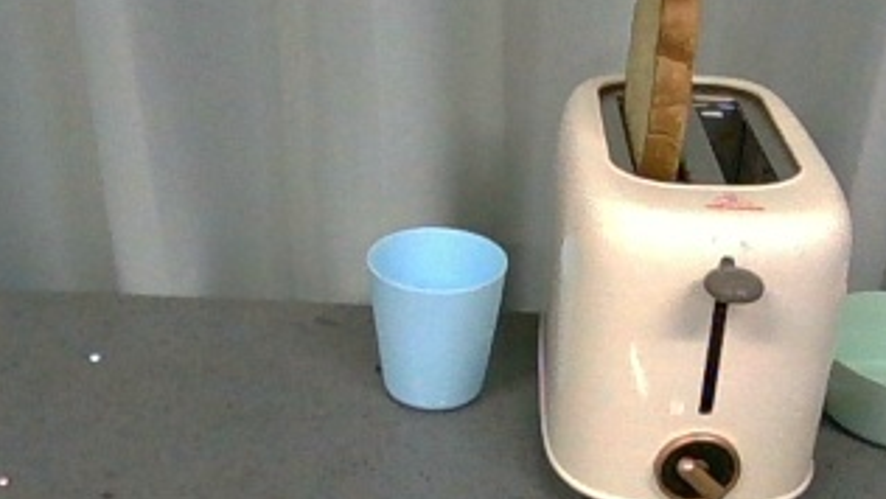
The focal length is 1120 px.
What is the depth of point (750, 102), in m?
0.63
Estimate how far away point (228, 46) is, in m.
0.68
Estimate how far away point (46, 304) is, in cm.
73.9
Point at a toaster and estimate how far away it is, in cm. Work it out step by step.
Position in the image: (702, 284)
Endpoints: (553, 283), (840, 310)
Size in the image = √((840 - 553)² + (310 - 283)²) = 288 px
True size ≈ 13.1 cm
Distance = focal length × true size / size in the image = 1120 × 13.1 / 288 = 50.9 cm
